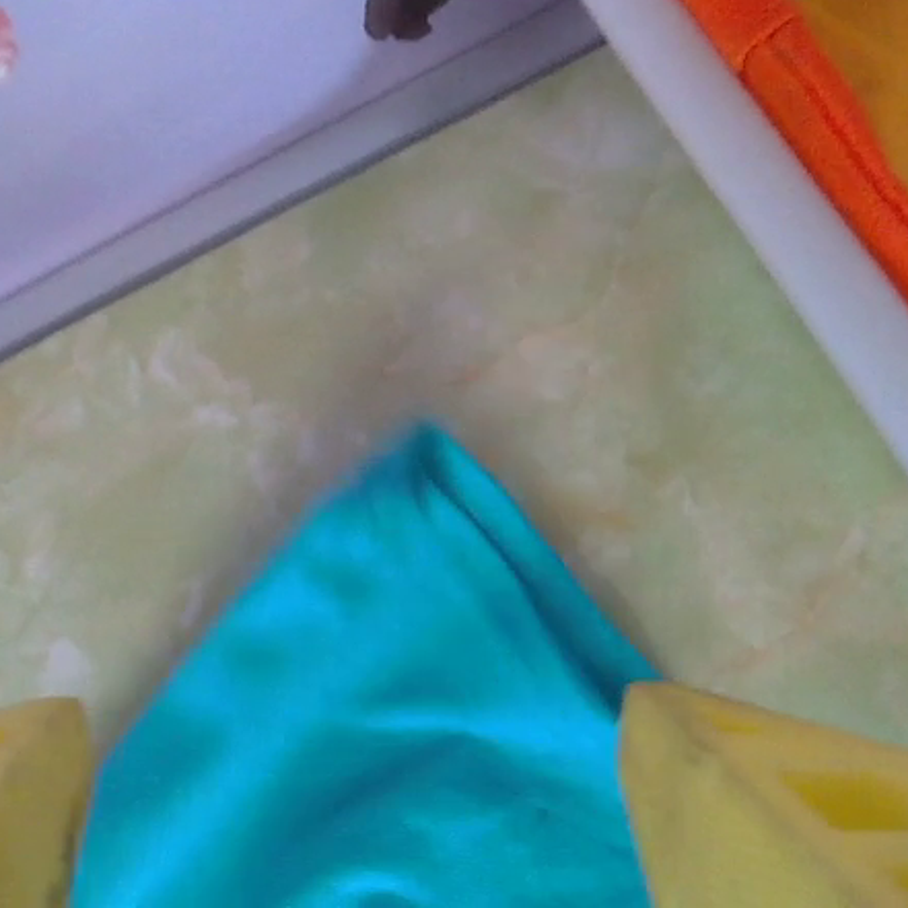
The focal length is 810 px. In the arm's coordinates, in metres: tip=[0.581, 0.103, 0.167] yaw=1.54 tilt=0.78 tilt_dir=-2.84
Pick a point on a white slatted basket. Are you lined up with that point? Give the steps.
White slatted basket: at (787, 270)
Going straight down, the gripper lands at: (510, 683)
Error right in the image ≈ 0.063 m
Error up in the image ≈ 0.067 m
Image right, in the arm's axes = (cos(yaw), sin(yaw)) = (cos(1.54), sin(1.54)) = (0.031, 1.000)
Image up, in the arm's axes = (-sin(yaw), cos(yaw)) = (-1.000, 0.031)
Move = error right × image right + error up × image up = 0.063 × (0.031, 1.000) + 0.067 × (-1.000, 0.031) = (-0.065, 0.065) m
New position = tip + move = (0.581, 0.103) + (-0.065, 0.065) = (0.516, 0.168) m
Distance to move = √((-0.065)² + 0.065²) = 0.092 m
Lined up (within 0.02 m)? 0.092 ≥ 0.02, so no
